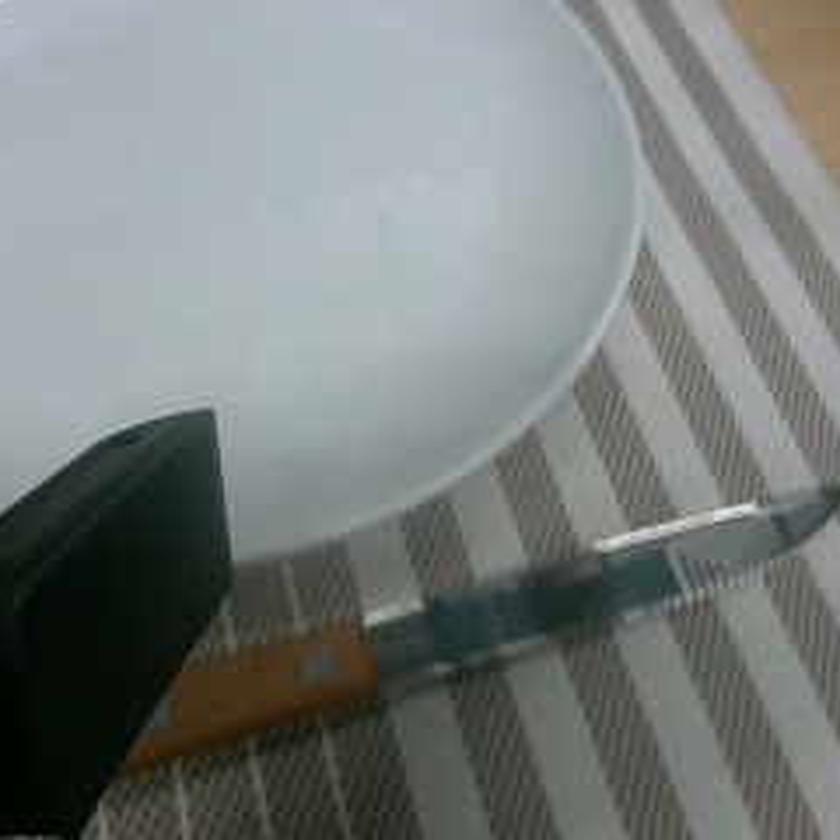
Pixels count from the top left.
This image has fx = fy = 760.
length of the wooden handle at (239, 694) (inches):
1.4
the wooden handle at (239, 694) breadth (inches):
0.5
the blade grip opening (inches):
0.6
